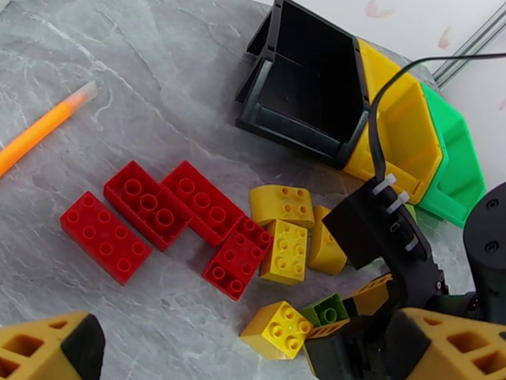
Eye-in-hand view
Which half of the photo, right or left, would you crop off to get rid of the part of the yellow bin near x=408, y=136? right
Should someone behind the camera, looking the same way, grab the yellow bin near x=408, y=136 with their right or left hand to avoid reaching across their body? right
